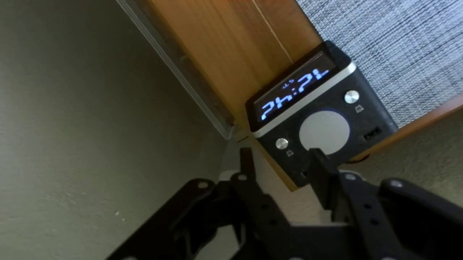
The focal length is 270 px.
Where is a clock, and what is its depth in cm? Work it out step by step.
Position in the image: (318, 108)
Opposite edges: (264, 150), (367, 81)
Apparent size = √((367 − 264)² + (150 − 81)²) = 124 px
Physical size ≈ 9.7 cm
Distance = focal length × physical size / apparent size = 270 × 9.7 / 124 = 21.1 cm
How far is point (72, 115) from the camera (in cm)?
41.2
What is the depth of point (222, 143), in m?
0.86
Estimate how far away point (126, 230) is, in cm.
40.1
